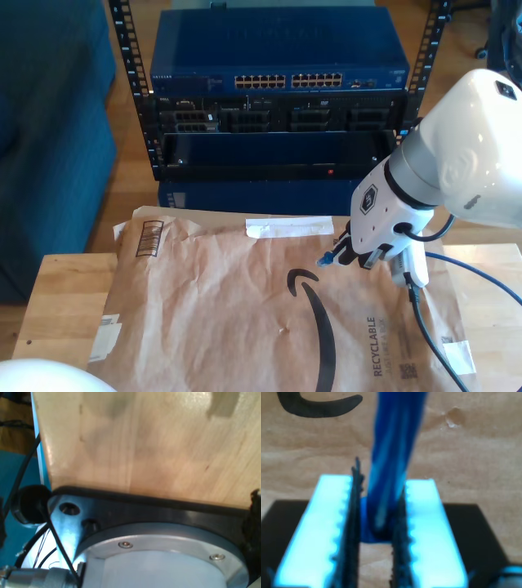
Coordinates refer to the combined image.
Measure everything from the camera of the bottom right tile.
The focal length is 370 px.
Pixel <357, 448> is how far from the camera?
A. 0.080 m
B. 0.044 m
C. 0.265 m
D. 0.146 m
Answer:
C
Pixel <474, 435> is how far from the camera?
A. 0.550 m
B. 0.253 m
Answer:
B
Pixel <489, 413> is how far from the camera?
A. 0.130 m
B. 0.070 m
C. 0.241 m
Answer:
C
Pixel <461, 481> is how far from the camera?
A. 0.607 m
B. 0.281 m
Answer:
B
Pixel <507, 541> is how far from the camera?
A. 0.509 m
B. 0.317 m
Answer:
B
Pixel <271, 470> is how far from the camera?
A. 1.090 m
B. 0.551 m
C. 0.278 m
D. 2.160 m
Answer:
C
